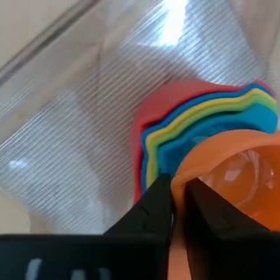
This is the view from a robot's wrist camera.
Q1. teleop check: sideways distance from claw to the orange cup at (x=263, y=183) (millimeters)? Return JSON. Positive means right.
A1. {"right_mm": 51}

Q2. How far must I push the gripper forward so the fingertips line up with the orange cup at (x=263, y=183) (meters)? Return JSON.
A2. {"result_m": 0.025}

